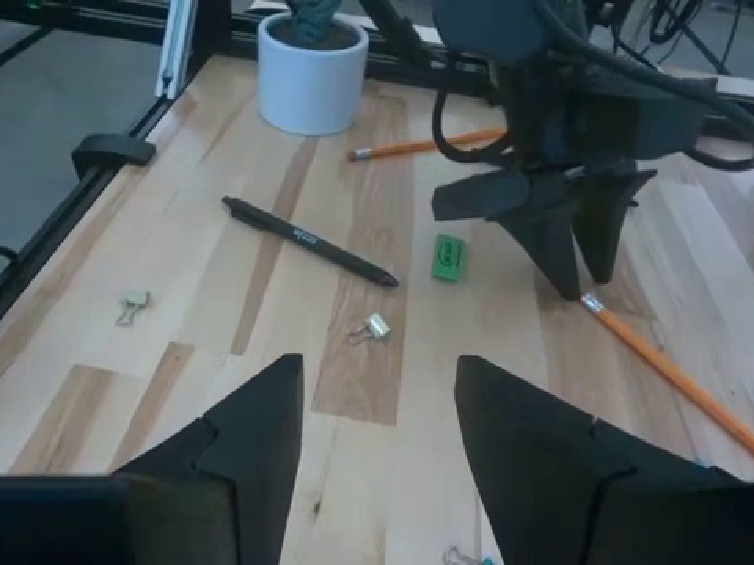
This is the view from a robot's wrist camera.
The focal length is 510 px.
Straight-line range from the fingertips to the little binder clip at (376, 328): 20.1 cm.
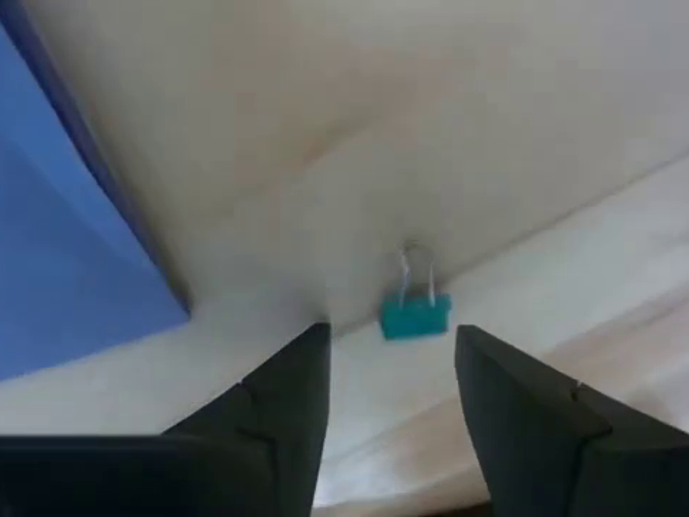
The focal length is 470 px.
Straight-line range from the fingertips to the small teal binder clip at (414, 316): 0.7 cm.
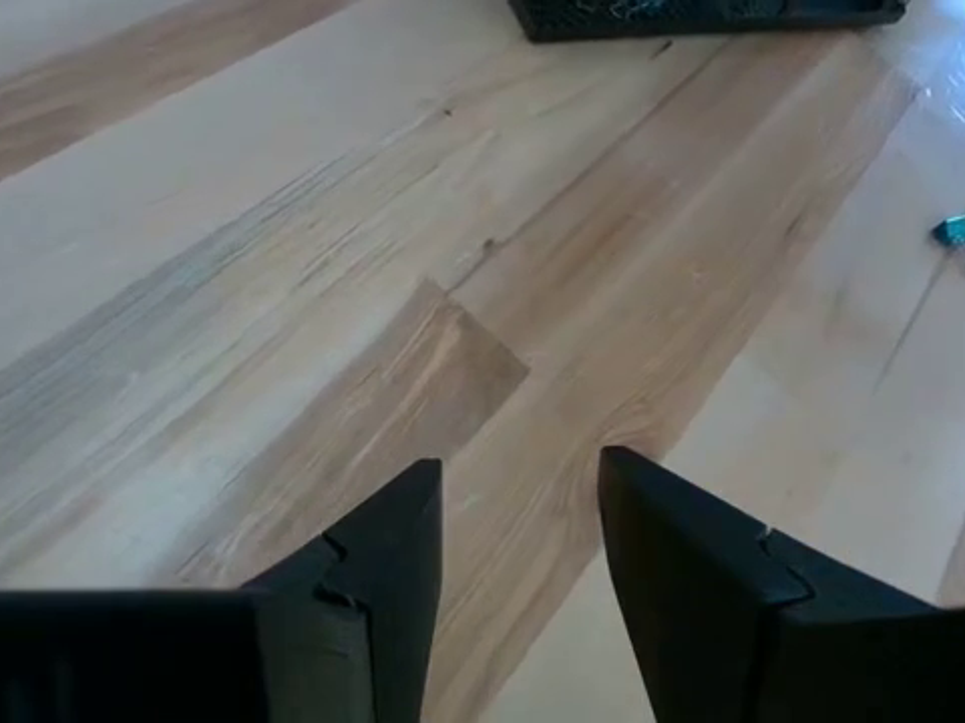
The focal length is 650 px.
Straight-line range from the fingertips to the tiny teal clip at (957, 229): 24.8 cm.
